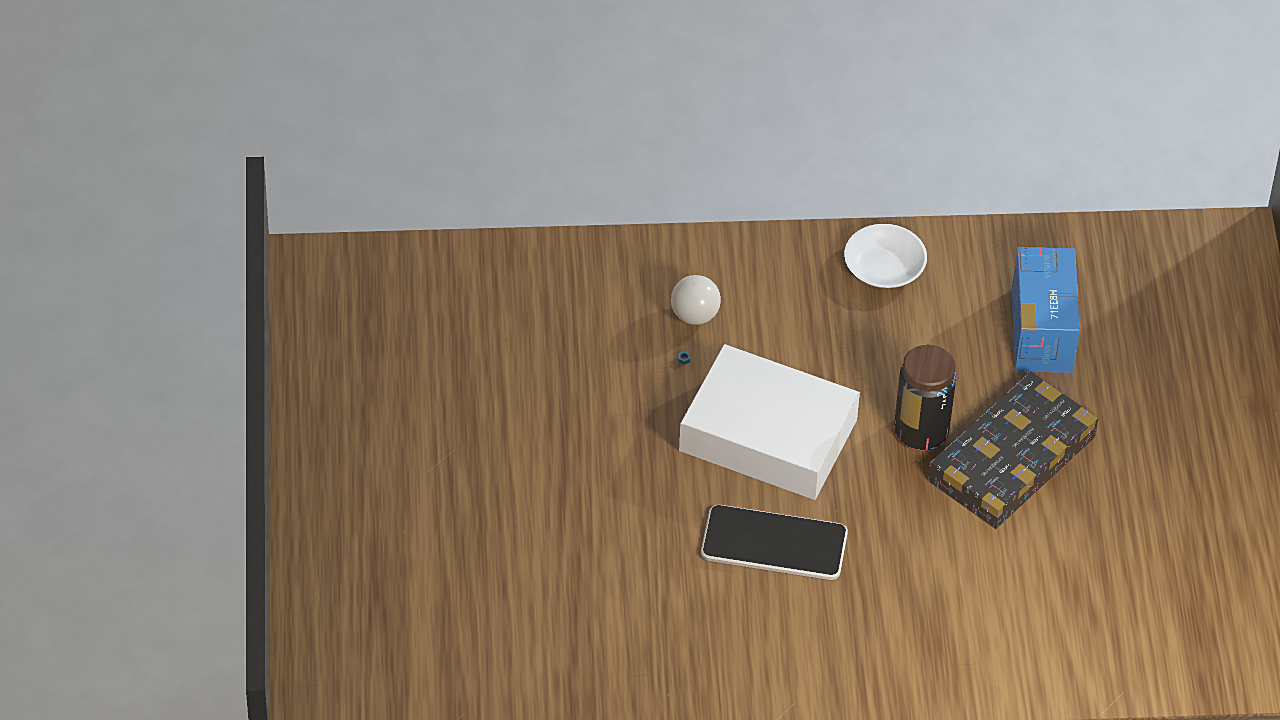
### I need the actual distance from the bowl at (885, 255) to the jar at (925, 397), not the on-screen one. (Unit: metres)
Around 0.30 m, point to point.

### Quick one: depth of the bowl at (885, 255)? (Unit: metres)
Somewhere near 5.13 m.

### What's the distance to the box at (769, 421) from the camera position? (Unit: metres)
Somewhere near 4.91 m.

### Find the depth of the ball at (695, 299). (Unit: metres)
5.02 m or so.

